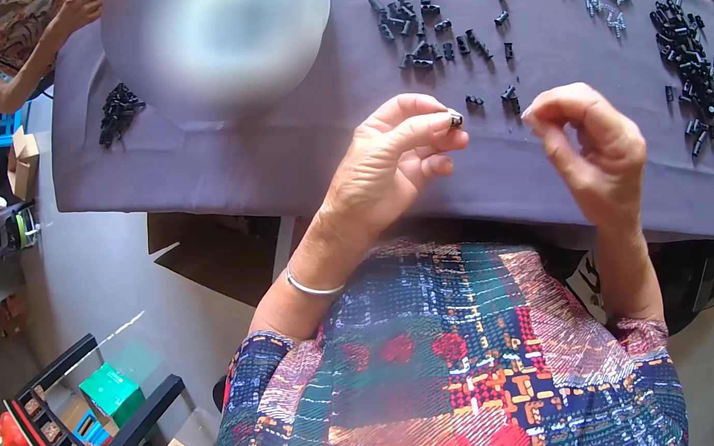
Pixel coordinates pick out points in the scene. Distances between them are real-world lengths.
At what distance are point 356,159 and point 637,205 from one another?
20.5 centimetres

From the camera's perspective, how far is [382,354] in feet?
0.68

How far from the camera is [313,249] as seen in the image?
26.0cm

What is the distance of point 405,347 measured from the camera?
204 mm

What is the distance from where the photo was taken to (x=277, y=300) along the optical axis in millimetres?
288

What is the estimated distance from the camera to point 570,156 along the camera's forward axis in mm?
166

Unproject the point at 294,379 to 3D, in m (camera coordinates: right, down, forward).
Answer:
(-0.055, 0.129, 0.239)

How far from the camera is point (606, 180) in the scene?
6.06 inches

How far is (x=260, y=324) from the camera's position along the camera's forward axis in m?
0.30

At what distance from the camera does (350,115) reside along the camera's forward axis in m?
0.29

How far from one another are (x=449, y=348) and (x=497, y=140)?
0.624ft

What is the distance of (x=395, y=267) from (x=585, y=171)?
173 mm

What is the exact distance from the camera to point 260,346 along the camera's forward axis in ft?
0.88

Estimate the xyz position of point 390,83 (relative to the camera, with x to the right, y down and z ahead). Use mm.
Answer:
(29, -130, 275)

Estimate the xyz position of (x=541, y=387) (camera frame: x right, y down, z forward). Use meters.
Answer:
(0.111, 0.101, 0.151)

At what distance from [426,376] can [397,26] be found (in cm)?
29.3
